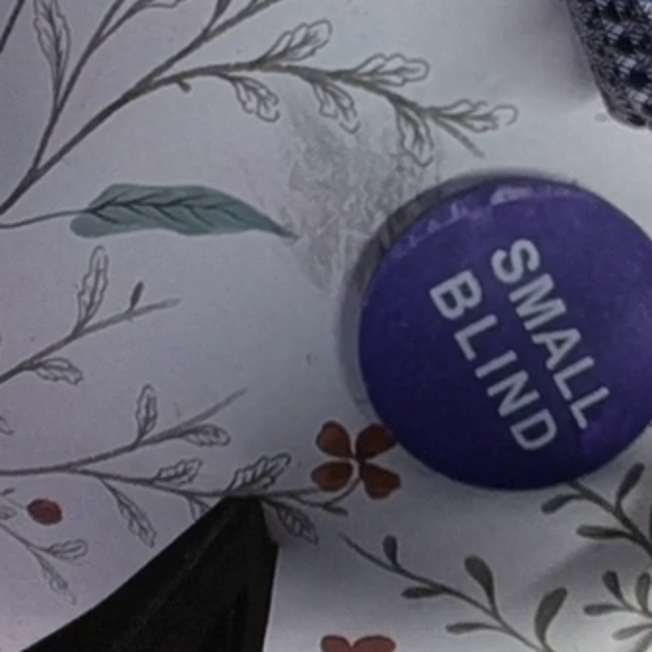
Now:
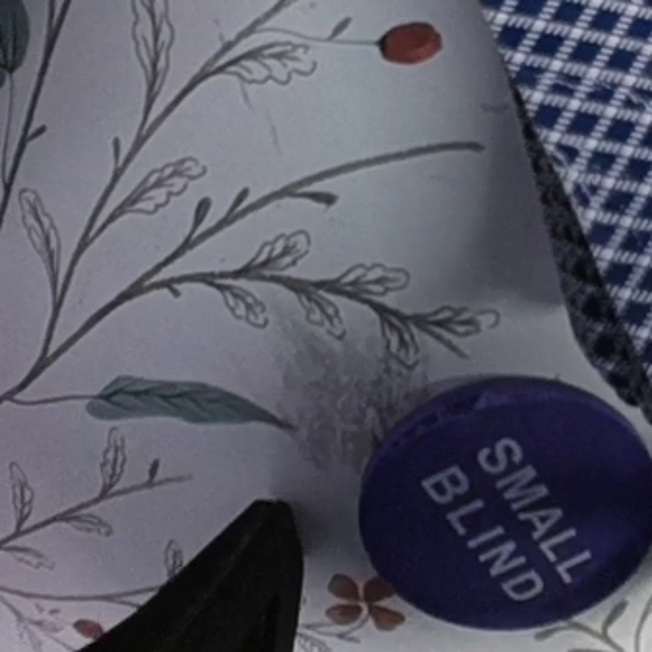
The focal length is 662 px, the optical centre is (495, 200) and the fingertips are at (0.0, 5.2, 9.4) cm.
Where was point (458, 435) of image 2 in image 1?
[473, 234]
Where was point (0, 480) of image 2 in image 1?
out of view
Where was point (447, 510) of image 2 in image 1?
[456, 327]
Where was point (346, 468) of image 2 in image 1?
[347, 284]
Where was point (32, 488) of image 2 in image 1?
out of view
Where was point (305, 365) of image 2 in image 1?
[314, 163]
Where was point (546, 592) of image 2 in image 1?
[558, 439]
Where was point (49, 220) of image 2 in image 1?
[62, 21]
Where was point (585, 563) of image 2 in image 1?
[601, 403]
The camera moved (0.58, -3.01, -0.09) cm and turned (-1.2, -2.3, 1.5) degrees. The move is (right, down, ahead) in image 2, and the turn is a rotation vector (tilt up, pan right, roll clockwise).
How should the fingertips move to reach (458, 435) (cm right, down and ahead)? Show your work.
Match in image 1: (473, 234)
Lens distortion: small
Corrected for the turn = (473, 234) rotated by (1.2, 2.3, -1.5) degrees = (500, 220)
Disparity in y = 220 - 435 = -215 px
Pixels from centre = 220 - 200 = 20 px
Depth = (focal length * move down - pixels from centre * move ahead) / disparity = (662 * (-3.01) - 20 * (-0.09)) / (-215) = (-1992.62 - (-1.8)) / (-215) = -1990.82 / (-215) = 9.3 cm
Right of the camera = (x - centre x) * depth / focal length = (458 - 495) * 9.3 / 662 = -0.5 cm
Down from the camera = (y - centre y) * depth / focal length = (435 - 200) * 9.3 / 662 = 3.3 cm
Offset = (right, down, depth) - fingertips = (-0.5, 3.3, 9.3) - (0.0, 5.2, 9.4) = (-0.5, -1.9, -0.1) cm
Between the fingers? maybe
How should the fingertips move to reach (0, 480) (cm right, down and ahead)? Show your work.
Match in image 1: out of view, so can't triangulate
Depth: about 9.2 cm
Right of the camera: about -9.2 cm
Down from the camera: about 5.2 cm
Offset = (right, down, depth) - fingertips = (-9.2, 5.2, 9.2) - (0.0, 5.2, 9.4) = (-9.2, 0.0, -0.2) cm
Between the fingers? no
